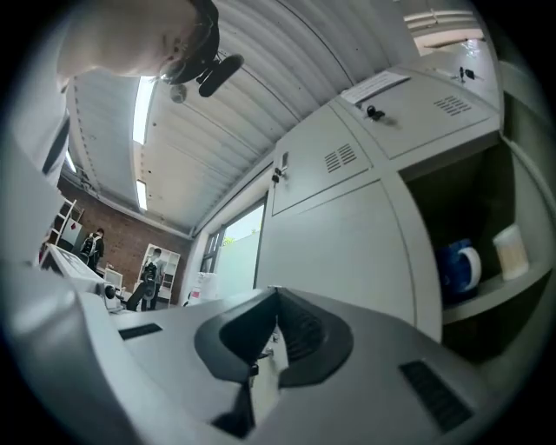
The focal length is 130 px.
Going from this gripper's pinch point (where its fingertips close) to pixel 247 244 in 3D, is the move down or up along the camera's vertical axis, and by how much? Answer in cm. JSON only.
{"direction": "down", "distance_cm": 29.5}

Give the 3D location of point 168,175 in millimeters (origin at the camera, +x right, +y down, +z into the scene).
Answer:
(-2121, -900, 1983)

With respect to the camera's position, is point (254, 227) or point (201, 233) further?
point (201, 233)

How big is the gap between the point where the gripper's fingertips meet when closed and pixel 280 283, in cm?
15.2

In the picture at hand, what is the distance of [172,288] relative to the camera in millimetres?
2919

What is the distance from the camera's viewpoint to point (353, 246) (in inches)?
6.88

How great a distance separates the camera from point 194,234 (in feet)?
12.390

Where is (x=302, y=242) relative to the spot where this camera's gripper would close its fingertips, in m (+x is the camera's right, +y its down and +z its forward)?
(0.051, -0.013, 0.139)

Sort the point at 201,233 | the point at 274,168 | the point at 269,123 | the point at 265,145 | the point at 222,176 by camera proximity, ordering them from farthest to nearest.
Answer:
the point at 201,233 → the point at 222,176 → the point at 265,145 → the point at 269,123 → the point at 274,168

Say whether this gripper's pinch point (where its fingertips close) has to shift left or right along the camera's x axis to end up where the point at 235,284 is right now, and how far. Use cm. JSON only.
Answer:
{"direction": "left", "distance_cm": 63.6}

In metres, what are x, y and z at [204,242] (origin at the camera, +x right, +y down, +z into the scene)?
(-2.126, 0.564, 3.381)

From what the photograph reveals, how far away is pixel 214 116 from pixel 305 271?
192.8 cm

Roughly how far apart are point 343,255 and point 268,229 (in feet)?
0.686

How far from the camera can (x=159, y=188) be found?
88.85 inches

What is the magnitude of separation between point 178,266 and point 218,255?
194.7 cm

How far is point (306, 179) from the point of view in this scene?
0.313 meters

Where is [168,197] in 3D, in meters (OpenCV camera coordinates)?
(-2.670, -0.583, 2.545)

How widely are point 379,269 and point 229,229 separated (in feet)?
9.675

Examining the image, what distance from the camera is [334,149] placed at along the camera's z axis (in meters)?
0.280

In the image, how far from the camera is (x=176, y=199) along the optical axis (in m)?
2.608

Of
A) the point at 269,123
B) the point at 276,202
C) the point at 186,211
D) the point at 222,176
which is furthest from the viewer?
the point at 186,211

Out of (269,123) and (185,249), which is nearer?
(269,123)

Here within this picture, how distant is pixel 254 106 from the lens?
119.2 centimetres

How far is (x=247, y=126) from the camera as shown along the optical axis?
140.6cm

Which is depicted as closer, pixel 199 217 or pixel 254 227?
pixel 254 227

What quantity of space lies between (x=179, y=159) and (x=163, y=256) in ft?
9.888

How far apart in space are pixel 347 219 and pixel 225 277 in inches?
91.31
